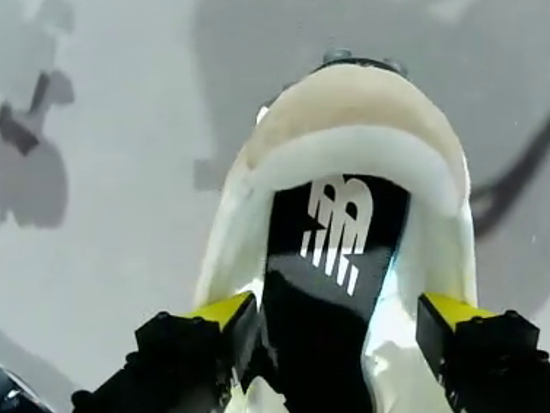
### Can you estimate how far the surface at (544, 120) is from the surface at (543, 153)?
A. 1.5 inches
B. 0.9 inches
B

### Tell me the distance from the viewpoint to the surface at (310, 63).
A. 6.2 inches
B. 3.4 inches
A

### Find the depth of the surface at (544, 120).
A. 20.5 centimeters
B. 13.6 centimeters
B

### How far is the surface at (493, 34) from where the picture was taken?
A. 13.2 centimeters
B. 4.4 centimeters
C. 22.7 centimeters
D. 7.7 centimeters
A

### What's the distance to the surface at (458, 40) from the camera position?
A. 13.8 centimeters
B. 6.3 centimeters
A

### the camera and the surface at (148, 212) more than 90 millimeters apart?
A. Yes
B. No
A

